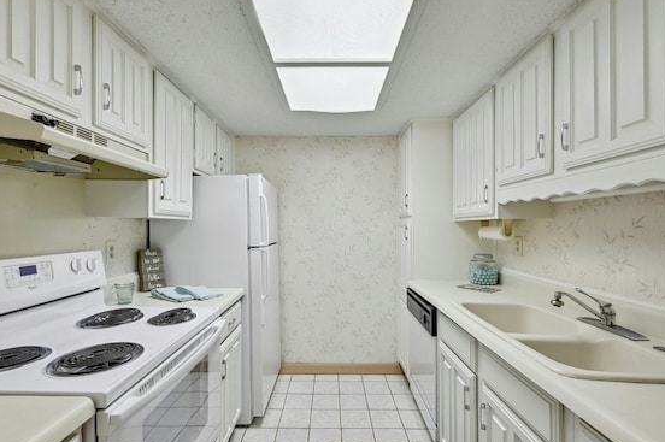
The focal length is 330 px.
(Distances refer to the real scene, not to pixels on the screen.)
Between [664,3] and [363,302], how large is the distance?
9.05 feet

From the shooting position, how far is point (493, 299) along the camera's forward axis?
2.00 meters

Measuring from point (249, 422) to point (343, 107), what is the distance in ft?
7.54

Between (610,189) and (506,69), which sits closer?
(610,189)

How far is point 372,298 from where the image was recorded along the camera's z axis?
10.7 ft

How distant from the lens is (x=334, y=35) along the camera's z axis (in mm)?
1464

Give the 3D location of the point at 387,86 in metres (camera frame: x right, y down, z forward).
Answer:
(0.33, -0.82, 2.03)

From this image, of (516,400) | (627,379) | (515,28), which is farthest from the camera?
(515,28)

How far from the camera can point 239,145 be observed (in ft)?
10.6

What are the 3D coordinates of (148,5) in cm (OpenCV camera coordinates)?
(-73, -86, 131)

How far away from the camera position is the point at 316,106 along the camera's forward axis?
2.39m

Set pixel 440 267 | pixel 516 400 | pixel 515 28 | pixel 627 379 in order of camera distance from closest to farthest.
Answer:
pixel 627 379 < pixel 516 400 < pixel 515 28 < pixel 440 267

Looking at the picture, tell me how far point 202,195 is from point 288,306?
148 cm

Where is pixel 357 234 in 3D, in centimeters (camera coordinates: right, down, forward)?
(24, 13, 327)

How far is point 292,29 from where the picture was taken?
56.3 inches

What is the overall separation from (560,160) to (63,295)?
223 centimetres

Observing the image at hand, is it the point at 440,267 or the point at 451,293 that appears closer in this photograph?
the point at 451,293

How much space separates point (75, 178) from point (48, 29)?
2.44 feet

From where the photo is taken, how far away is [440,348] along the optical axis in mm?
1989

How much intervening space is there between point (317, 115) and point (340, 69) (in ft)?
2.73

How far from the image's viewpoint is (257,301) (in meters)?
2.29

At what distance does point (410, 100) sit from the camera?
2.31 metres

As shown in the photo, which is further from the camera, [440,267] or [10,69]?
[440,267]
